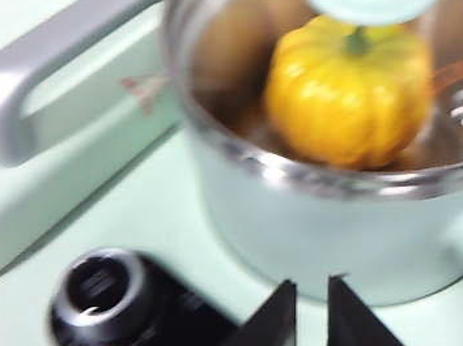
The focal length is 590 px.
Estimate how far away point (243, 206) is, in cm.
22.0
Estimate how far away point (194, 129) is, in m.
0.21
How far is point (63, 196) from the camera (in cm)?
26.8
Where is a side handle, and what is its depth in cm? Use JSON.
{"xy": [9, 75], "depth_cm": 23.9}
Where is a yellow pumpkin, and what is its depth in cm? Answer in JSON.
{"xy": [347, 90], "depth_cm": 25.8}
